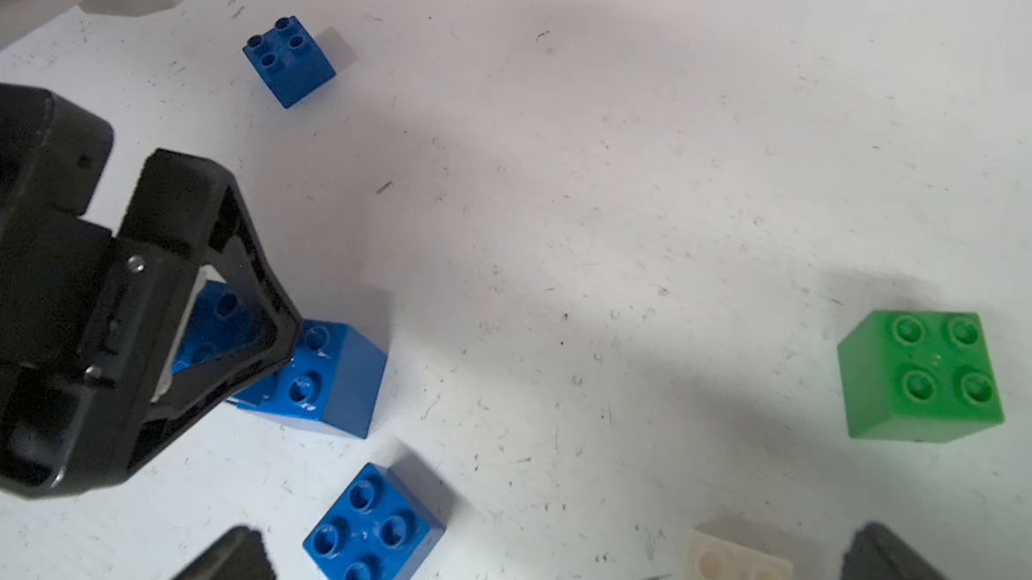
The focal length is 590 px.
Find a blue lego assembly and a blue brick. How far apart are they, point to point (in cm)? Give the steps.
Blue lego assembly: pixel (372, 541), depth ≈ 19.4 cm
Blue brick: pixel (326, 388), depth ≈ 20.0 cm
Difference in the image plane ≈ 4.9 cm
Depth difference = 20.0 - 19.4 = 0.6 cm
Total distance = √(difference in the image plane² + depth difference²) = √(4.9² + 0.6²) = 4.9 cm
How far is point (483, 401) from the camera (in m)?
0.229
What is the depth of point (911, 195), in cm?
24.7
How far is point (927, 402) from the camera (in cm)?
17.3
